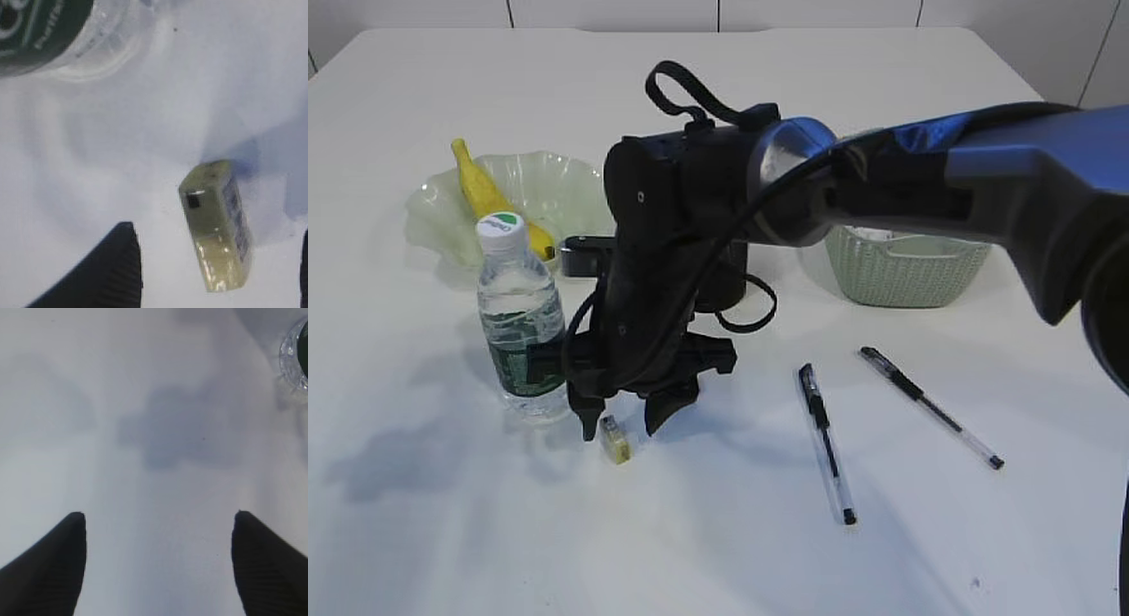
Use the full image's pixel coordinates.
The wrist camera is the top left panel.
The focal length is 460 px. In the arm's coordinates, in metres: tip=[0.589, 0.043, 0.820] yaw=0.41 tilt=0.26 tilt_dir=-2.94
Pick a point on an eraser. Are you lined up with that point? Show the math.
Eraser: at (217, 226)
Where the gripper would land: (221, 222)
Gap right in the picture ~ -0.001 m
Gap up in the picture ~ -0.001 m
Picture right, in the arm's axes = (cos(yaw), sin(yaw)) = (cos(0.41), sin(0.41)) = (0.917, 0.399)
Picture up, in the arm's axes = (-sin(yaw), cos(yaw)) = (-0.399, 0.917)
Move = gap right * picture right + gap up * picture up = -0.001 * (0.917, 0.399) + (-0.001) * (-0.399, 0.917) = (-0.001, -0.001) m
Goal = tip + move = (0.589, 0.043) + (-0.001, -0.001) = (0.588, 0.042) m
Distance to move = sqrt((-0.001)**2 + (-0.001)**2) = 0.001 m
Lined up (within 0.02 m)? 0.001 < 0.02, so yes
